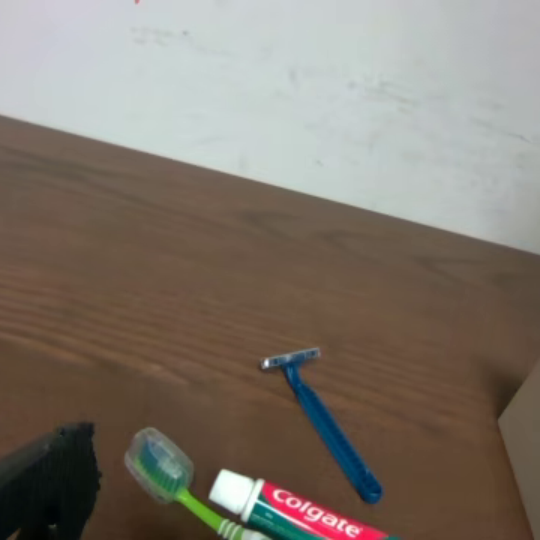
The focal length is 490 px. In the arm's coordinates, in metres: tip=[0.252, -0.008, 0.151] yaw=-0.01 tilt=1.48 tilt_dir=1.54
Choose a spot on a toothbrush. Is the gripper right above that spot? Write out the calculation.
Toothbrush: at (158, 464)
Going straight down, the gripper lands: below the picture
Offset right in the picture ≈ -0.039 m
Offset up in the picture ≈ 0.095 m
Picture right, in the arm's axes = (cos(yaw), sin(yaw)) = (cos(-0.01), sin(-0.01)) = (1.000, -0.010)
Picture up, in the arm's axes = (-sin(yaw), cos(yaw)) = (0.010, 1.000)
Move = offset right · picture right + offset up · picture up = -0.039 · (1.000, -0.010) + 0.095 · (0.010, 1.000) = (-0.038, 0.095) m
Goal = tip + move = (0.252, -0.008) + (-0.038, 0.095) = (0.214, 0.087) m
Distance to move = √((-0.038)² + 0.095²) = 0.102 m
Lined up (within 0.02 m)? 0.102 ≥ 0.02, so no
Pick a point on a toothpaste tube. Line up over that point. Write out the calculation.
Toothpaste tube: at (272, 509)
Going straight down, the gripper lands: below the picture
Offset right in the picture ≈ 0.021 m
Offset up in the picture ≈ 0.080 m
Picture right, in the arm's axes = (cos(yaw), sin(yaw)) = (cos(-0.01), sin(-0.01)) = (1.000, -0.010)
Picture up, in the arm's axes = (-sin(yaw), cos(yaw)) = (0.010, 1.000)
Move = offset right · picture right + offset up · picture up = 0.021 · (1.000, -0.010) + 0.080 · (0.010, 1.000) = (0.022, 0.080) m
Goal = tip + move = (0.252, -0.008) + (0.022, 0.080) = (0.274, 0.072) m
Distance to move = √(0.022² + 0.080²) = 0.083 m
Lined up to begin with (within 0.02 m)? 0.083 ≥ 0.02, so no
